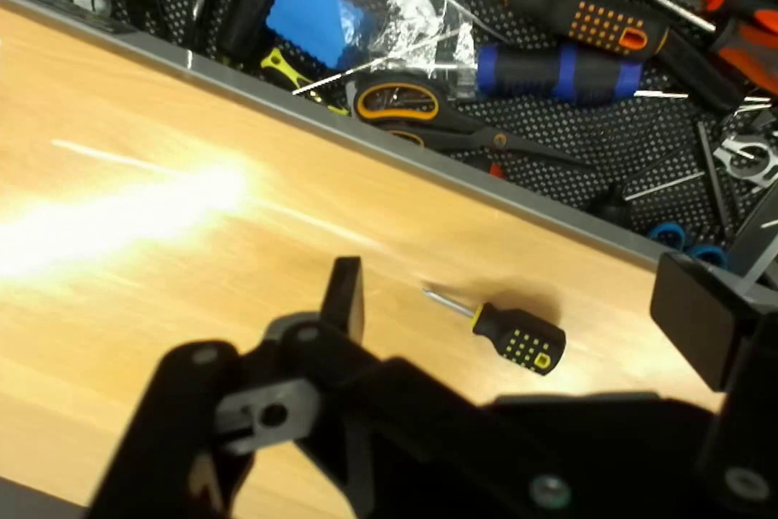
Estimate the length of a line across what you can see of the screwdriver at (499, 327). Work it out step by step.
True span ~ 10.0 cm
Edge pixels: (423, 290), (561, 357)
Span in pixels = sqrt((561 - 423)**2 + (357 - 290)**2) = 153 px
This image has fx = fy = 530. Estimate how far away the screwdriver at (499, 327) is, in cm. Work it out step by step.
Distance = focal length * true span / span in pixels = 530 * 10.0 / 153 = 34.6 cm
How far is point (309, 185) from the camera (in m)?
0.34
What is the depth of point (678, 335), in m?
0.14
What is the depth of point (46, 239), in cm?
38.2
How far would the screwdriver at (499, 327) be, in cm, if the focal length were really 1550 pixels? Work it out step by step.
Distance = focal length * true span / span in pixels = 1550 * 10.0 / 153 = 101.3 cm
